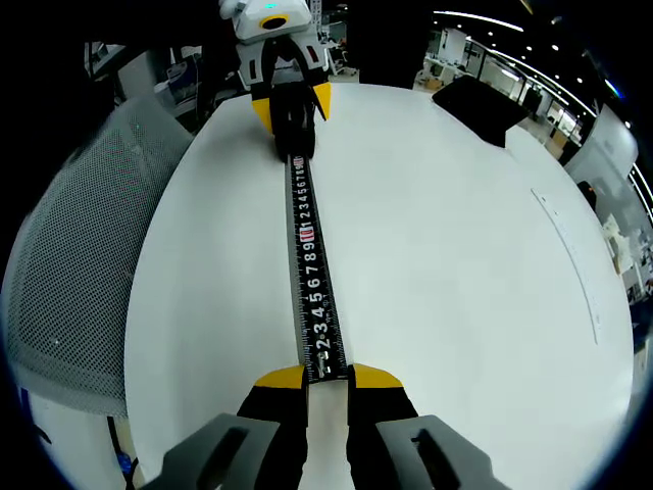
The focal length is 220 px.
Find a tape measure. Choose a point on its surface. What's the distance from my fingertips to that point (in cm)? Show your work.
Where the fingertips would meet: at (335, 357), depth ≈ 12.5 cm
Tape measure: at (313, 301), depth ≈ 13.7 cm
Forward = object depth − fingertip depth = 13.7 − 12.5 = 1.2 cm
Right of the fingertips ≈ -1.4 cm
Down from the fingertips ≈ -3.4 cm
Total distance = √(forward² + right² + down²) = √(1.2² + (-1.4)² + (-3.4)²) = 3.9 cm
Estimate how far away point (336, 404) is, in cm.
11.4
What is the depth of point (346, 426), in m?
0.107
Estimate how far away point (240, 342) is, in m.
0.133
